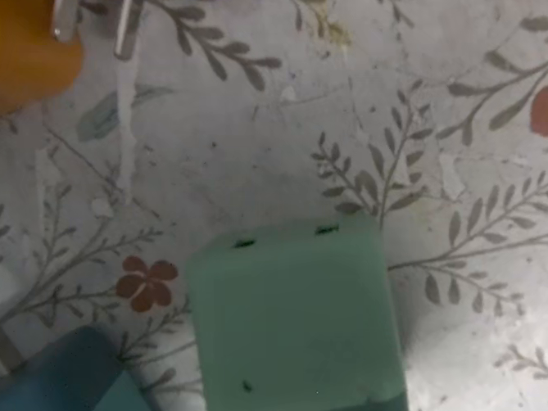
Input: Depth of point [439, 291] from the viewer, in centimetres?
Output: roughly 13.1 cm
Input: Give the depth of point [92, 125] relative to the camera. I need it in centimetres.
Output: roughly 13.6 cm
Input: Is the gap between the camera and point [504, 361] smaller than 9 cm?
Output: no
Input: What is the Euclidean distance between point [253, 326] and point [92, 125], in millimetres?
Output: roughly 60 mm
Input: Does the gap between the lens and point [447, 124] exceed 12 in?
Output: no
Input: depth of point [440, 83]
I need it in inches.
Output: roughly 4.8 in
